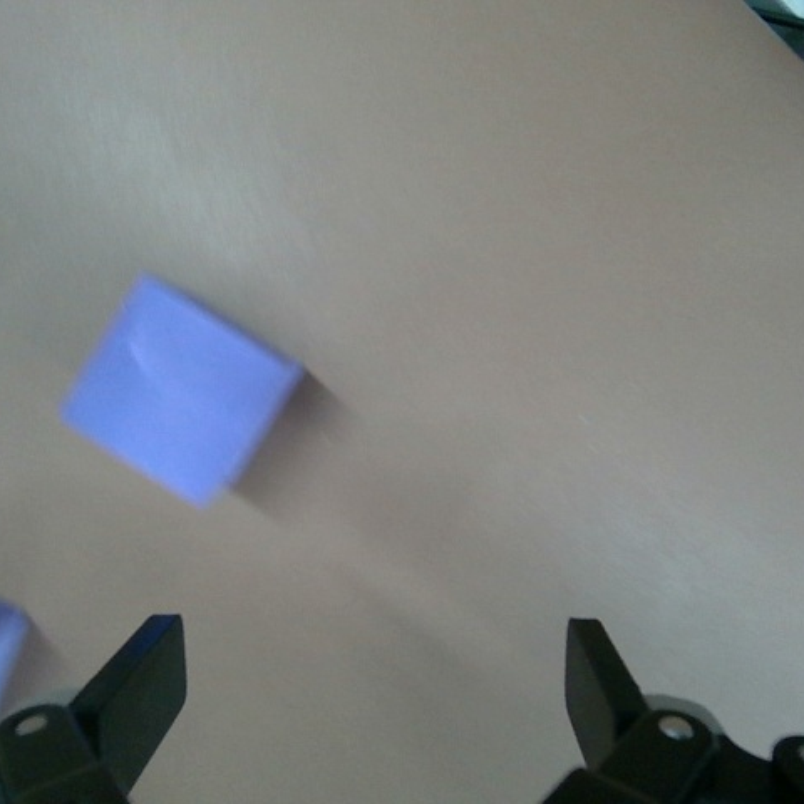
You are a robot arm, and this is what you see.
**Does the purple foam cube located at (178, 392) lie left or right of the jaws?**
Left.

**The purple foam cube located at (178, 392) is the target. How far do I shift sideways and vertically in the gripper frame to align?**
Left by 7.3 cm, then up by 6.2 cm.

